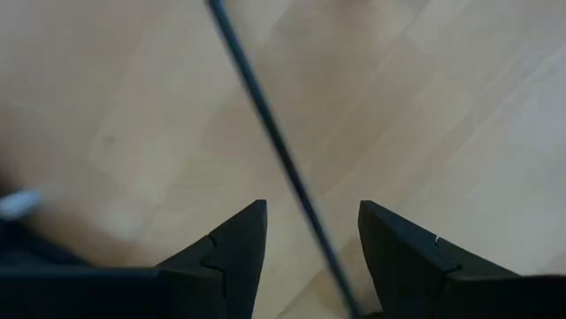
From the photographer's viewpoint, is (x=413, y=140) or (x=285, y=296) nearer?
(x=413, y=140)

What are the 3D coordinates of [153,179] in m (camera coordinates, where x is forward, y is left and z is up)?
(0.148, 0.068, -0.009)

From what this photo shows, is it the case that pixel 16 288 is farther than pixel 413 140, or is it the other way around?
pixel 413 140

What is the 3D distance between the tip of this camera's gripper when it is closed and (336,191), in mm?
39

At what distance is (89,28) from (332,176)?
0.424 feet

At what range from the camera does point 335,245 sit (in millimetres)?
156

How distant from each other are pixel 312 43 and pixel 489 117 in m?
0.088

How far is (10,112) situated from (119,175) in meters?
0.059

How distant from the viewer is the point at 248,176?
145 mm

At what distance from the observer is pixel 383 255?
3.32 inches

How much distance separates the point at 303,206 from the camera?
0.149 meters

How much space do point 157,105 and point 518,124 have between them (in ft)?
0.552

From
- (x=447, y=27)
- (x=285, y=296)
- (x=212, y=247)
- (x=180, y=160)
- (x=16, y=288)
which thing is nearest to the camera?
(x=16, y=288)

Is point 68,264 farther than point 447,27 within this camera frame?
Yes

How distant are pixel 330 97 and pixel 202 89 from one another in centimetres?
5.9

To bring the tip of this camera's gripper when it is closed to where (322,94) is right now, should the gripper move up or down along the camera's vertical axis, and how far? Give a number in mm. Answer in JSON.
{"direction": "up", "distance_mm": 50}

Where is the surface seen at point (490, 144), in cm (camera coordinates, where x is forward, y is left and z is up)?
(13.4, -9.7, 0.8)

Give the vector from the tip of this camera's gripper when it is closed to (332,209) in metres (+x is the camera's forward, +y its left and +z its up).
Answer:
(0.039, -0.014, -0.005)

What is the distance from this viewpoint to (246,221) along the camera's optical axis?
0.084 meters

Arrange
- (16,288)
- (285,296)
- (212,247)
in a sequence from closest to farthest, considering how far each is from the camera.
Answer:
(16,288) < (212,247) < (285,296)

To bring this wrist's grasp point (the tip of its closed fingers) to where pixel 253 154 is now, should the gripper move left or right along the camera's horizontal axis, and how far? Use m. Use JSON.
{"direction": "left", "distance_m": 0.026}

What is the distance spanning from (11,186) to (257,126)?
5.47 inches

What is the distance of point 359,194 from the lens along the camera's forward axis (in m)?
0.145

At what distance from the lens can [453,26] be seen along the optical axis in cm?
11.9

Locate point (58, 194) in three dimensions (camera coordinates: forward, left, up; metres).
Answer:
(0.153, 0.123, -0.017)

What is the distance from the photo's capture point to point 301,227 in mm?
153

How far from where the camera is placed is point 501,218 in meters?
0.146
